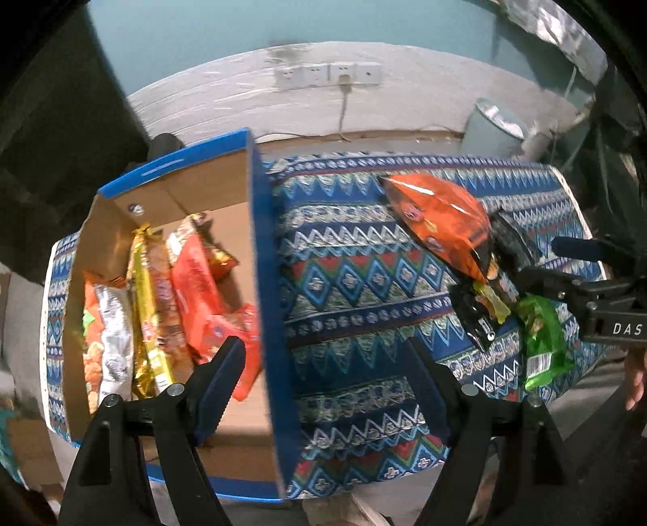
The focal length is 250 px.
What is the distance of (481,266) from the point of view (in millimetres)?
214

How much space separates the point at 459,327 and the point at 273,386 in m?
0.220

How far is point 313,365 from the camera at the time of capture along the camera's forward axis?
22.2 cm

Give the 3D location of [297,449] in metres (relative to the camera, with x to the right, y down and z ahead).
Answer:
(-0.021, 0.148, 0.169)

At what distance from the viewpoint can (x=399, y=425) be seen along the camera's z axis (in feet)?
0.653

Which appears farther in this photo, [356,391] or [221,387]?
[356,391]

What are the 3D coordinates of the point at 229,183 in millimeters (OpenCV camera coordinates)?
(-111, -107, 270)

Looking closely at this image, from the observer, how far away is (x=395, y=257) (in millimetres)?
280

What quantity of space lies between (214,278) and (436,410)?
0.834ft

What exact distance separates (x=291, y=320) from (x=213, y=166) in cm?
18.8

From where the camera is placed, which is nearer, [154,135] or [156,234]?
[156,234]

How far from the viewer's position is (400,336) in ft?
0.797

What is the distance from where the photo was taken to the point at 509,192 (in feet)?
1.074

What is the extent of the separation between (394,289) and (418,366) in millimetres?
182

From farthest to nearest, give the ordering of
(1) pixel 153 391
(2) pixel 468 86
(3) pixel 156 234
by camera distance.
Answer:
1. (2) pixel 468 86
2. (3) pixel 156 234
3. (1) pixel 153 391

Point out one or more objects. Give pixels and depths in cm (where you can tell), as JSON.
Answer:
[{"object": "orange bag", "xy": [437, 219], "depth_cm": 24.0}, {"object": "grey bin", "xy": [493, 130], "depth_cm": 58.0}, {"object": "green bag", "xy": [542, 340]}, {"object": "blue cardboard box", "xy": [259, 283], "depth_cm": 15.4}, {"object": "black pack", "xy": [482, 310], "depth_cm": 23.1}, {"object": "blue patterned cloth", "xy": [344, 263], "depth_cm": 26.5}]

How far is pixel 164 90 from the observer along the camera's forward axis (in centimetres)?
50.9

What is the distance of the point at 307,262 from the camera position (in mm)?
258
